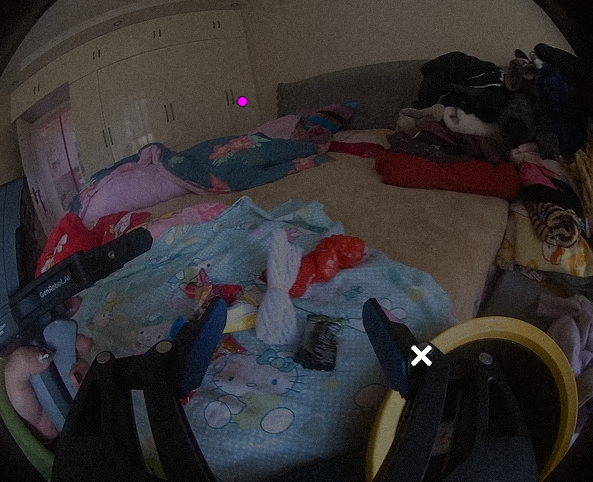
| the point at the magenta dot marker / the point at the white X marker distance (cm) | 326 |
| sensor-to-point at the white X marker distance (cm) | 7 |
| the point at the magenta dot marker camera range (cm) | 257 |
